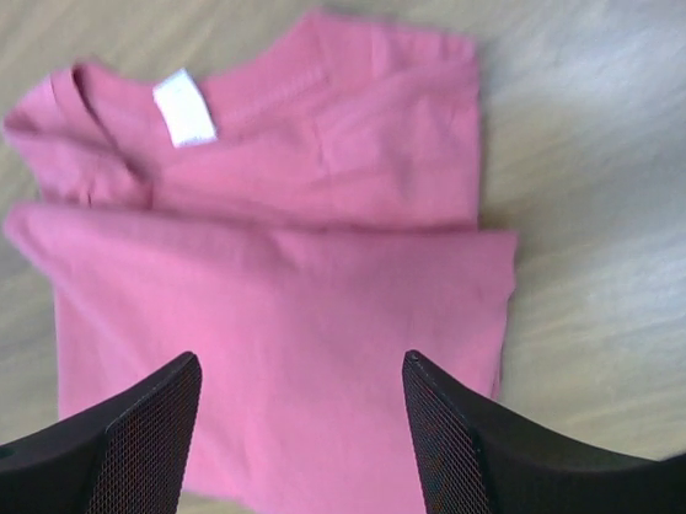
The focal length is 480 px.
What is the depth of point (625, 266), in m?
0.20
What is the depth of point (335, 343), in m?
0.23
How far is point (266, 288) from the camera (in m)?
0.23
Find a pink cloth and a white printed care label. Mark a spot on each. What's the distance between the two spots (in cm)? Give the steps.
Pink cloth: at (239, 251), depth: about 23.4 cm
White printed care label: at (182, 105), depth: about 25.5 cm
Difference in the image plane: about 8.7 cm
Depth difference = 25.5 - 23.4 = 2.1 cm
Total distance = sqrt(difference in the image plane^2 + depth difference^2) = sqrt(8.7^2 + 2.1^2) = 8.9 cm
